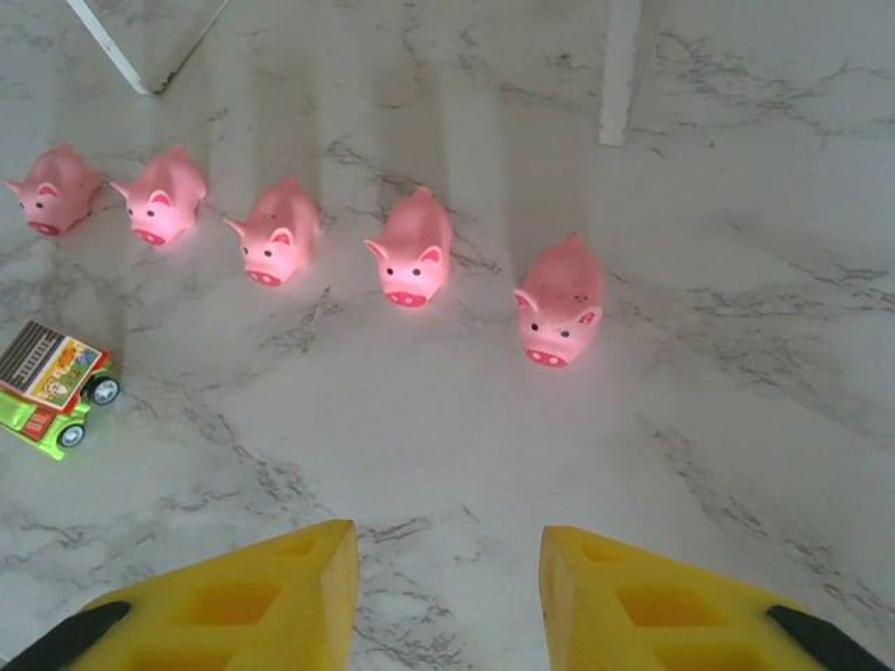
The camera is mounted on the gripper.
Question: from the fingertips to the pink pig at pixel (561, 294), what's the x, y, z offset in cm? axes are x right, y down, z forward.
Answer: (4.1, -5.3, 10.9)

